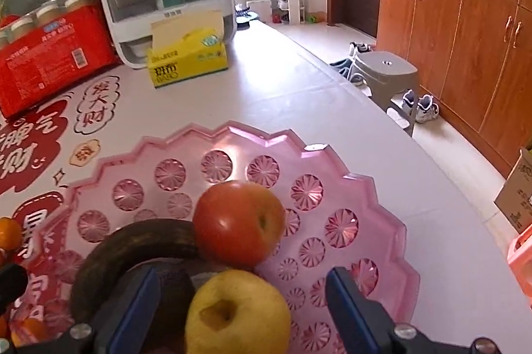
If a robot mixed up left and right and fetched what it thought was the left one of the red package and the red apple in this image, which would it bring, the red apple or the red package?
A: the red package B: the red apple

B

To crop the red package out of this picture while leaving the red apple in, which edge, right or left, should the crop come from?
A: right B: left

B

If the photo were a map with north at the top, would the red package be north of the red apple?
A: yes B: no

A

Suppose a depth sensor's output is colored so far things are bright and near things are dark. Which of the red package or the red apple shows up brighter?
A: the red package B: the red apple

A

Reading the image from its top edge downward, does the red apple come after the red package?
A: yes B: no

A

